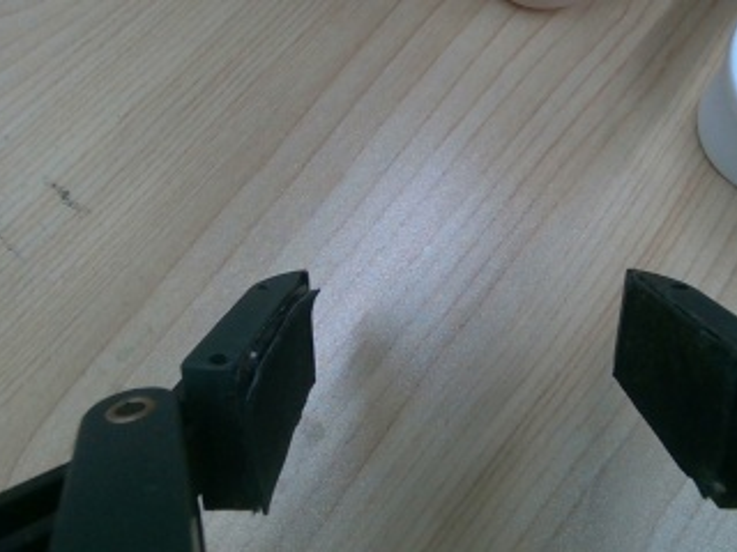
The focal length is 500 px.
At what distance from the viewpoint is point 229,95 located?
15.4 cm

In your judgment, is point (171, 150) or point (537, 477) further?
point (171, 150)

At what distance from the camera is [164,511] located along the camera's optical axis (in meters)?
0.05

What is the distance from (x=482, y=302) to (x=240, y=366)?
0.08 metres

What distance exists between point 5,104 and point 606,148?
18.2cm

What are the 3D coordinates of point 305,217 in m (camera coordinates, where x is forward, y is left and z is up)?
(0.143, 0.017, 0.017)

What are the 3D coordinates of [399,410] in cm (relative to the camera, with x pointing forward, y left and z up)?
(12.9, -0.8, -3.5)

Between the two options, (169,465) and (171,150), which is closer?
(169,465)

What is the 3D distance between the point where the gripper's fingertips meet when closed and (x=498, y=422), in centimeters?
3.5

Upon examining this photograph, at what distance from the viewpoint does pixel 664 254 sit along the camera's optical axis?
127mm

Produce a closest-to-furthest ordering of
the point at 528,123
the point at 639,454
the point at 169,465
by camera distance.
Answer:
1. the point at 169,465
2. the point at 639,454
3. the point at 528,123

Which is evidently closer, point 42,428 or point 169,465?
point 169,465

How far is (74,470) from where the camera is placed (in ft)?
0.19

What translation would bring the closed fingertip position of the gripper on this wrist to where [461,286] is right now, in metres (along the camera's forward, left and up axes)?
(0.021, -0.005, 0.005)

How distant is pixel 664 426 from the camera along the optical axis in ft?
0.26

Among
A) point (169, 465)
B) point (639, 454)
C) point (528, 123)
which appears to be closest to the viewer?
point (169, 465)

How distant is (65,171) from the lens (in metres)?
0.16

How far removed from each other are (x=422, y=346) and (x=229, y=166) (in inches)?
3.01

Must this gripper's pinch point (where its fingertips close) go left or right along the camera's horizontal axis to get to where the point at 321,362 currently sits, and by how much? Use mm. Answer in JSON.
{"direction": "left", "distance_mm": 33}

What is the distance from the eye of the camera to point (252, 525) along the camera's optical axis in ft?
0.42

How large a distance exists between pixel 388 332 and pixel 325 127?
63mm

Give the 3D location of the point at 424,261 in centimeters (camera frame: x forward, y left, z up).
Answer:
(13.6, -1.6, 0.4)

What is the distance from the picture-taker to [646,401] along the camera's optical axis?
86mm

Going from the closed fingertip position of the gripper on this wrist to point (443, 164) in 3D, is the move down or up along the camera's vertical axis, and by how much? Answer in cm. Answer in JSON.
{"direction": "up", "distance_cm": 3.9}

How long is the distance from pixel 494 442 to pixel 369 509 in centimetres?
3.6

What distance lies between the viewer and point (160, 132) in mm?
155

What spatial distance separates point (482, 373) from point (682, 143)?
8.6cm
